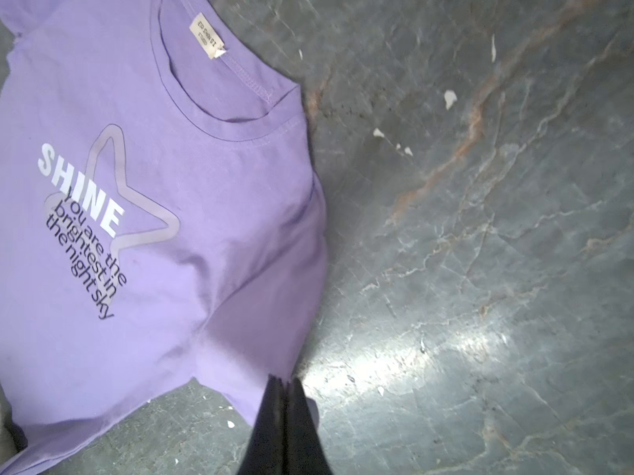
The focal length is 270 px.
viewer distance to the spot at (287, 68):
21.2cm
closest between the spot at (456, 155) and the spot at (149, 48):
the spot at (456, 155)
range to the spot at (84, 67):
25.9cm
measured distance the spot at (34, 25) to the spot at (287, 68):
32.3cm
